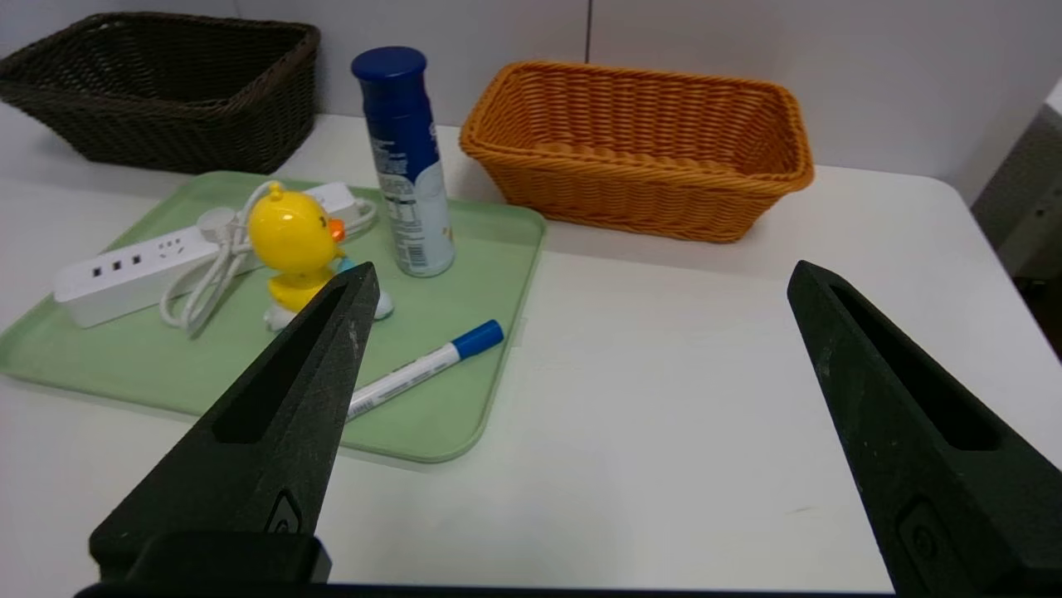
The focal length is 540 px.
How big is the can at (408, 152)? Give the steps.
Real size ≈ 17.5 cm
Endpoints: (384, 48), (438, 273)
Apparent size = √((438 - 384)² + (273 - 48)²) = 231 px
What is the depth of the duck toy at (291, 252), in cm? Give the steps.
Real size ≈ 4.9 cm
Endpoints: (260, 259), (339, 244)
Apparent size = √((339 - 260)² + (259 - 244)²) = 80 px
Depth = focal length × real size / apparent size = 540 × 4.9 / 80 = 33.1 cm
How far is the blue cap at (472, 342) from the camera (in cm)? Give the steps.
Real size ≈ 3.5 cm
Endpoints: (458, 351), (500, 328)
Apparent size = √((500 - 458)² + (351 - 328)²) = 48 px
Depth = focal length × real size / apparent size = 540 × 3.5 / 48 = 39.4 cm
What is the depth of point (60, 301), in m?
0.402
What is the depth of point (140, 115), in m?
0.497
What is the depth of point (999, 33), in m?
0.474
